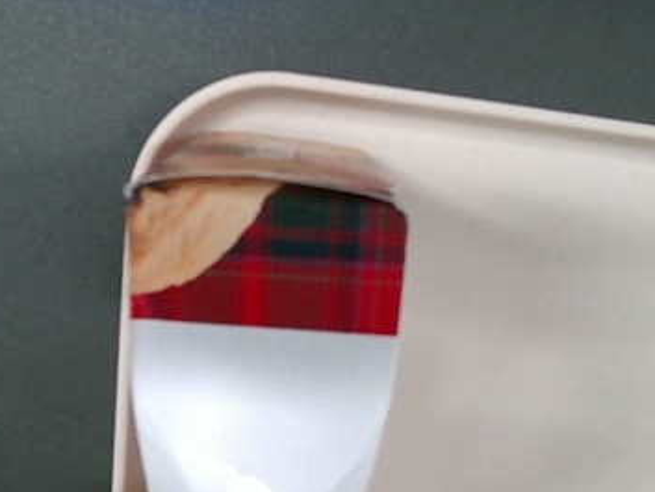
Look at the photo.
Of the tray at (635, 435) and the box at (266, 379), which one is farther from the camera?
tray

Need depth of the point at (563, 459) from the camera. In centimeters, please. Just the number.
20.7

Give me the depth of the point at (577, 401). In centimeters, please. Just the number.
20.5

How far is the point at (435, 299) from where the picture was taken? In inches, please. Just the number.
7.7

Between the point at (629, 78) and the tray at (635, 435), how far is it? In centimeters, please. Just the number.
10.0

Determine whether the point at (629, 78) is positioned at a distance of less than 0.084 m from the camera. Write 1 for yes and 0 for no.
0

